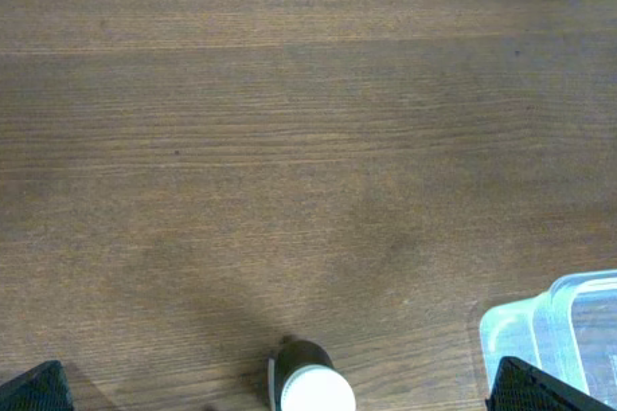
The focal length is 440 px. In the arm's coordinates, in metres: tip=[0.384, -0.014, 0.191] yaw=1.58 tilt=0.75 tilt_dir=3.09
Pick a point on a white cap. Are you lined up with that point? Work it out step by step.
White cap: pixel (317, 396)
Spot straight below the gripper: (264, 367)
Gap right in the image ≈ 0.021 m
Gap up in the image ≈ -0.009 m
Image right, in the arm's axes = (cos(yaw), sin(yaw)) = (cos(1.58), sin(1.58)) = (-0.009, 1.000)
Image up, in the arm's axes = (-sin(yaw), cos(yaw)) = (-1.000, -0.009)
Move = gap right × image right + gap up × image up = 0.021 × (-0.009, 1.000) + (-0.009) × (-1.000, -0.009) = (0.009, 0.021) m
Target = tip + move = (0.384, -0.014) + (0.009, 0.021) = (0.393, 0.007) m
Distance to move = √(0.009² + 0.021²) = 0.023 m
Lined up (within 0.02 m)? 0.023 ≥ 0.02, so no
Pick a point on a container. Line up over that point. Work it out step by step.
Container: pixel (613, 331)
Spot straight below the gripper: (264, 367)
Gap right in the image ≈ 0.250 m
Gap up in the image ≈ 0.026 m
Image right, in the arm's axes = (cos(yaw), sin(yaw)) = (cos(1.58), sin(1.58)) = (-0.009, 1.000)
Image up, in the arm's axes = (-sin(yaw), cos(yaw)) = (-1.000, -0.009)
Move = gap right × image right + gap up × image up = 0.250 × (-0.009, 1.000) + 0.026 × (-1.000, -0.009) = (-0.028, 0.250) m
Target = tip + move = (0.384, -0.014) + (-0.028, 0.250) = (0.356, 0.236) m
Distance to move = √((-0.028)² + 0.250²) = 0.252 m
Already lined up (within 0.02 m)? 0.252 ≥ 0.02, so no
